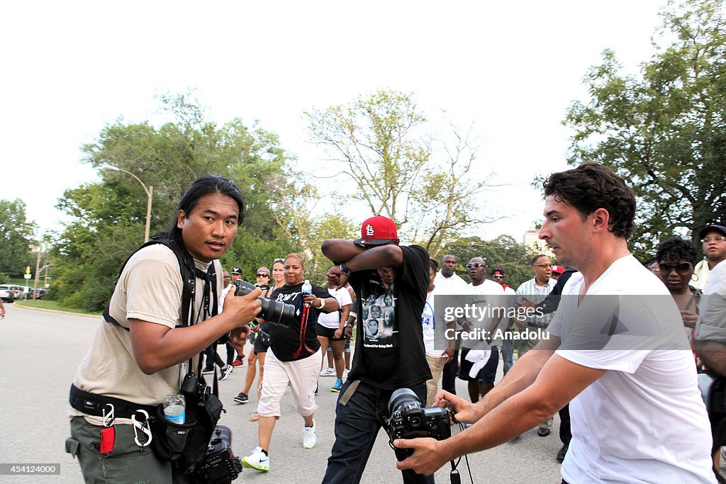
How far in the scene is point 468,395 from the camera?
312 inches

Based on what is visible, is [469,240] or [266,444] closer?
[266,444]

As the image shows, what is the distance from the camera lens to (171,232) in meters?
2.36

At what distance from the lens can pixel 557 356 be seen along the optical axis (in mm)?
1671

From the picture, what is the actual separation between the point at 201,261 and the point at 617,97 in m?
22.5

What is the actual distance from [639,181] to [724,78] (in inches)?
179

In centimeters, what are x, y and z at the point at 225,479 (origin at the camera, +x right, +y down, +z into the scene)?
(-65, 112, 236)

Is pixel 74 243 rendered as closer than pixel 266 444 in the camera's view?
No

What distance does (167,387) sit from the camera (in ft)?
7.14

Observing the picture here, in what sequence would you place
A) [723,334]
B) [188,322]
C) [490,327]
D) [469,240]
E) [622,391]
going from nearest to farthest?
[622,391] → [188,322] → [723,334] → [490,327] → [469,240]

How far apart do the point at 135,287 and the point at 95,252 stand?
34.1 meters

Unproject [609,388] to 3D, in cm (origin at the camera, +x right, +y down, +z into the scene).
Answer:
(84, 50, 171)

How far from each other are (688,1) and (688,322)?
21.8 meters

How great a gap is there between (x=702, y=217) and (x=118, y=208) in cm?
3132

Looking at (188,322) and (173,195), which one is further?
(173,195)

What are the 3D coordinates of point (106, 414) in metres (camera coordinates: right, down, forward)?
(-1.04, 0.70, 2.04)

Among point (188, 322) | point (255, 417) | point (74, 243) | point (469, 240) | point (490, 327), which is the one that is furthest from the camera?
point (74, 243)

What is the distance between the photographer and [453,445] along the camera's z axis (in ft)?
5.76

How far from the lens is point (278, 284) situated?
7750 mm

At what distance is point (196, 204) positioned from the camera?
2344mm

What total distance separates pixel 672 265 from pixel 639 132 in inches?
714

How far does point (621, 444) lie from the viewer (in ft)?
5.60

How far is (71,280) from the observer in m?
33.4
